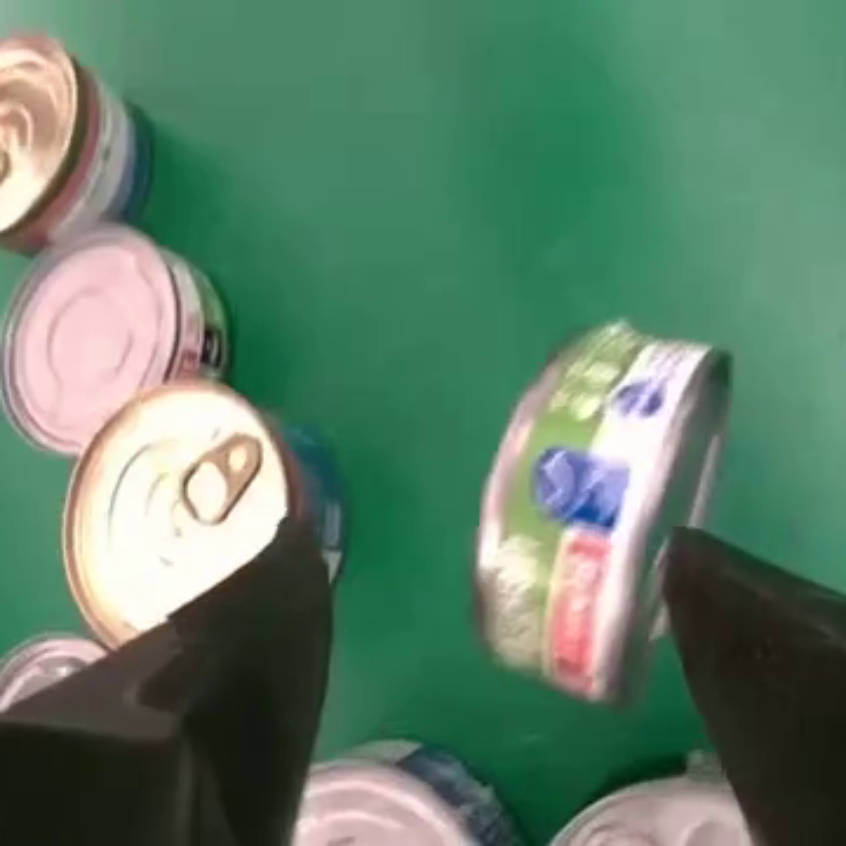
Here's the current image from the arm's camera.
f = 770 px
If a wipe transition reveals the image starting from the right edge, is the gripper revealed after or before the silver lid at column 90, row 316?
Before
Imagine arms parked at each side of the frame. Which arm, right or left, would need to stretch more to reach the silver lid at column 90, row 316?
Right
